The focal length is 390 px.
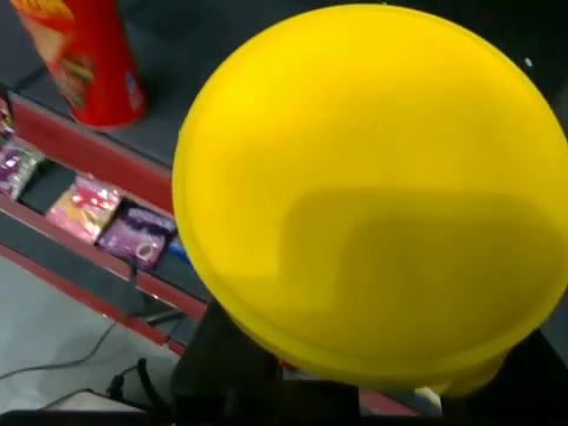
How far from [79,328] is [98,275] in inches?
6.61

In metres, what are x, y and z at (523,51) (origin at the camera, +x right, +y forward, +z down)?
(0.258, 0.399, -0.174)

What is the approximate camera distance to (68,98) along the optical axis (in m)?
0.337

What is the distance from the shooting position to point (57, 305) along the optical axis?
1.195m

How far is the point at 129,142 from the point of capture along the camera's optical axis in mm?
359

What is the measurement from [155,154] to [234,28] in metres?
0.194

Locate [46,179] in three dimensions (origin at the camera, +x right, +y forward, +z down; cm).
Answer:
(-47.5, 83.7, -6.8)

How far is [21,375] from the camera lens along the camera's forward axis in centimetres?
112.7

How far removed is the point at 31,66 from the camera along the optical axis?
40.3cm

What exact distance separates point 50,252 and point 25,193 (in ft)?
1.351

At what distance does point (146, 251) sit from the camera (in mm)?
745

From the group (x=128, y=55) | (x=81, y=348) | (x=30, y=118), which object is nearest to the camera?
(x=128, y=55)

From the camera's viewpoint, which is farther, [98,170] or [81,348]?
[81,348]

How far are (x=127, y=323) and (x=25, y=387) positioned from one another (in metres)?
0.315

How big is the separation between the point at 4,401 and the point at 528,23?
55.50 inches

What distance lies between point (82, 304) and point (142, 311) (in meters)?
0.227

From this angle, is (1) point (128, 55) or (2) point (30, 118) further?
(2) point (30, 118)

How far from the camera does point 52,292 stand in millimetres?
1210

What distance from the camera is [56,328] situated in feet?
3.839

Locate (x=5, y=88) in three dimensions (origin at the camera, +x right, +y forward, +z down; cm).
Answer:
(-25.5, 38.7, -11.5)

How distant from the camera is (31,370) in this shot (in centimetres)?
113.1

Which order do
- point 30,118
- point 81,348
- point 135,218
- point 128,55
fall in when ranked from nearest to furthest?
point 128,55, point 30,118, point 135,218, point 81,348
